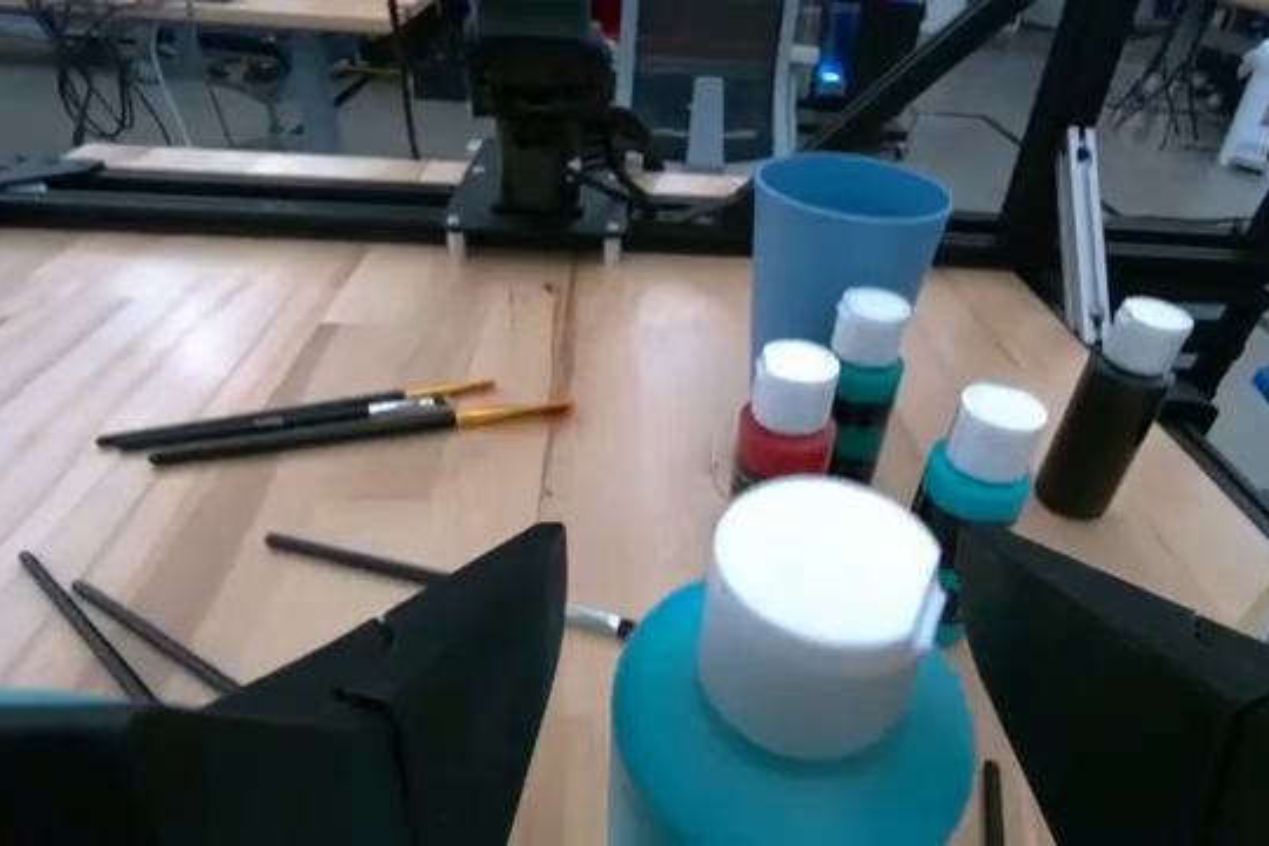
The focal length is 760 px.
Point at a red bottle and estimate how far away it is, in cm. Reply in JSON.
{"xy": [788, 431], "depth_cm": 25.1}
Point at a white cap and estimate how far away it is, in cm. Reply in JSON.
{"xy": [823, 595], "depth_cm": 8.3}
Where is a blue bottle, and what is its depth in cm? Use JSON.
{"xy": [793, 724], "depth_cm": 8.6}
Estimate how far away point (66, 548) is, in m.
0.286
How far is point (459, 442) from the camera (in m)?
0.359
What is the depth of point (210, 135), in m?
2.464
